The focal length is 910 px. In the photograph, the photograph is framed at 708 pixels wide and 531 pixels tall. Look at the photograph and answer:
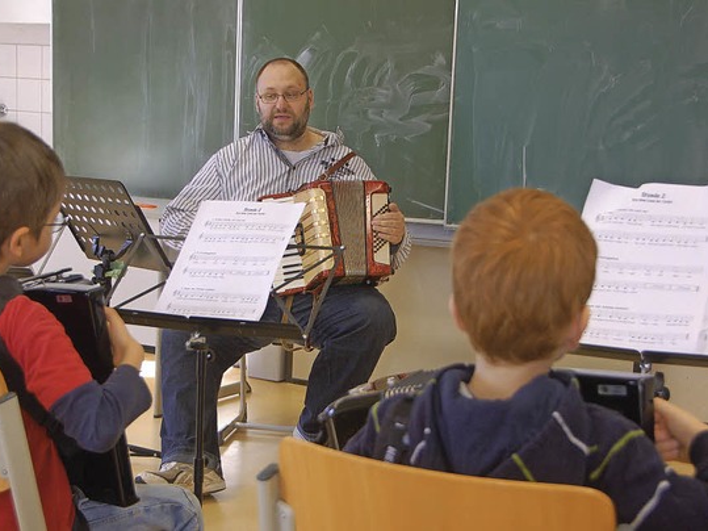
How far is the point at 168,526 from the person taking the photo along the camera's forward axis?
1.51m

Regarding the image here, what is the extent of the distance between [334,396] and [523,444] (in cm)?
194

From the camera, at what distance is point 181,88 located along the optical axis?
3.81m

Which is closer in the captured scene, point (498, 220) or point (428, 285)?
point (498, 220)

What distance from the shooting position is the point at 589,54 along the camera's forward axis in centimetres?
307

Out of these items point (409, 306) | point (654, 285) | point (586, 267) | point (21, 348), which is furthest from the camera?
point (409, 306)

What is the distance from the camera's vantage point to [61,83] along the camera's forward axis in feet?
13.3

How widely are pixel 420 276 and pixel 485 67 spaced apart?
0.84 metres

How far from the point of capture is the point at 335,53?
346cm

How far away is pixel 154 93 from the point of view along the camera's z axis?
3.87 metres

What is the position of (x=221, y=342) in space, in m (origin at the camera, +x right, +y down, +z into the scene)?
(-0.42, 0.25, 2.91)

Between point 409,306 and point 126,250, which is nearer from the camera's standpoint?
point 126,250

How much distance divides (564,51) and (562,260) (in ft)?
7.49

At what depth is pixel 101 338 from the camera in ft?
4.65

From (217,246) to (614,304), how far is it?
0.92 meters

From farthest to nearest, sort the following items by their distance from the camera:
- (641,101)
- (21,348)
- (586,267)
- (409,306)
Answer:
(409,306)
(641,101)
(21,348)
(586,267)

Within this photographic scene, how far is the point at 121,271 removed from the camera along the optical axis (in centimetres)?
219

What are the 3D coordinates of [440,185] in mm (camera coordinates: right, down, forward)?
(319, -292, 3373)

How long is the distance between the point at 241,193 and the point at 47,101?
173cm

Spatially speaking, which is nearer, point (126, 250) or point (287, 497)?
point (287, 497)

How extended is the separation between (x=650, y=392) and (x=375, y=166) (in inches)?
95.5

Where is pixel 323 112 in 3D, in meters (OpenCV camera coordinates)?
(-0.12, -0.59, 3.53)

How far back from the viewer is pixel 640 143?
3.05 meters
